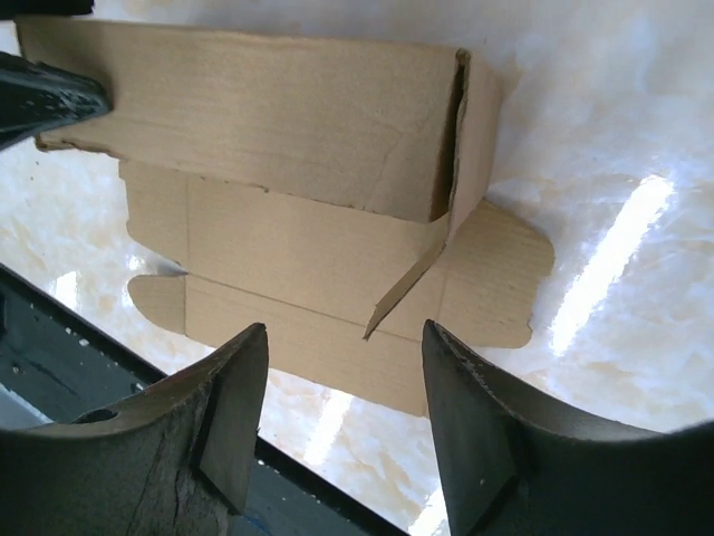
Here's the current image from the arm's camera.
How much distance separates the camera from the spot at pixel (x=293, y=133)?
(a) 9.0 centimeters
(b) 14.2 centimeters
b
Quick check: how far is the spot at pixel (x=494, y=142) from the spot at pixel (x=234, y=179)?
(a) 12.0 centimeters
(b) 5.6 centimeters
a
Need to know how much deeper the spot at pixel (x=427, y=28) is than the spot at pixel (x=234, y=179).
(a) 4.2 centimeters
(b) 2.4 centimeters
a
I want to know how far the spot at pixel (x=505, y=250) is from the camera.
(a) 21.6 centimeters
(b) 13.2 centimeters
(c) 35.4 centimeters
a
